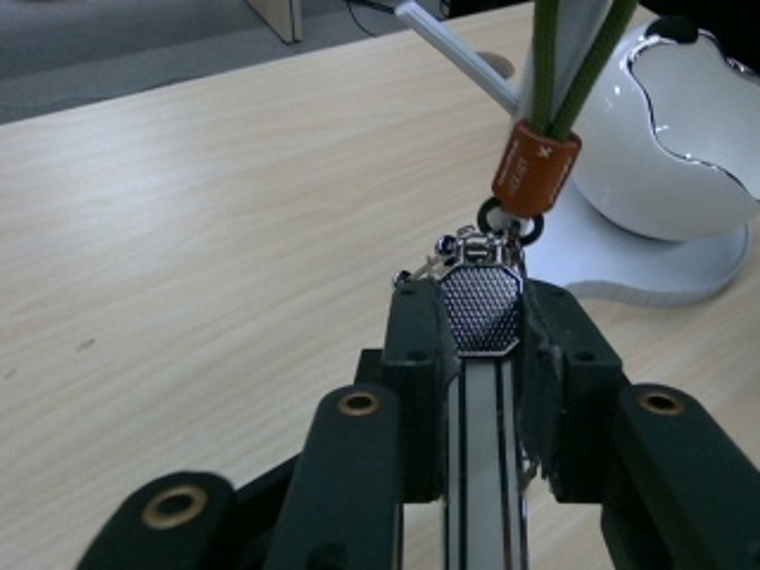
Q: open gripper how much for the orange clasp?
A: 0.023 m
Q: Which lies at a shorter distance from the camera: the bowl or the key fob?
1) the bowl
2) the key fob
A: 2) the key fob
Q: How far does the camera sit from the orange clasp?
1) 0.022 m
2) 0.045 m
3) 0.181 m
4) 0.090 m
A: 3) 0.181 m
